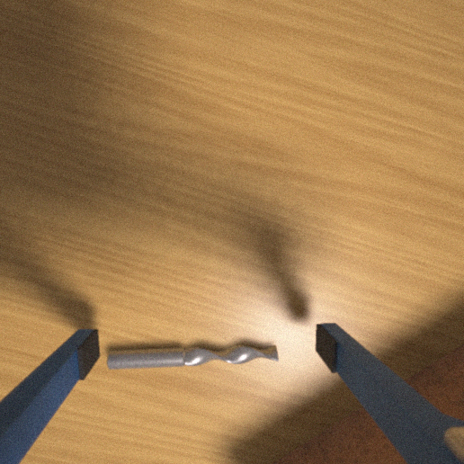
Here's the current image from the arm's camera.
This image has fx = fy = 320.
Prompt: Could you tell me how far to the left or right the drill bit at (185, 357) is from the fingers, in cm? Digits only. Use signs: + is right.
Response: -0.9

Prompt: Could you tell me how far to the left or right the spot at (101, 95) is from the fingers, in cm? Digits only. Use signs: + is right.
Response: -4.0

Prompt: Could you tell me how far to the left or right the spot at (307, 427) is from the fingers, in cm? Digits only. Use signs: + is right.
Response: 4.4

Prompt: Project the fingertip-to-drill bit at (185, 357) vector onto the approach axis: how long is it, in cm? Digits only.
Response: 0.8

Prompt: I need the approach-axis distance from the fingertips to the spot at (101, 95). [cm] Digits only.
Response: 1.7

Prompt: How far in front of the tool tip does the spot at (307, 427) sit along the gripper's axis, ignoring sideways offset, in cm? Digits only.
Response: 1.3

